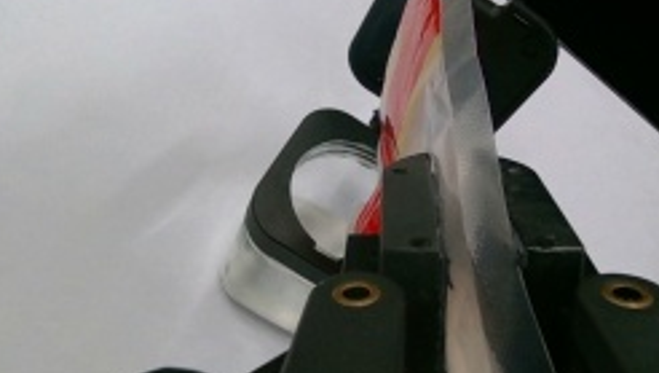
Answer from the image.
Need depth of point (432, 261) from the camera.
3 in
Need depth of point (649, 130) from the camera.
18 in
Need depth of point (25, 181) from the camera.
11 in
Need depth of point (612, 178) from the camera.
16 in
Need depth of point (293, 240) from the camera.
9 in
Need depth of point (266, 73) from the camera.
14 in
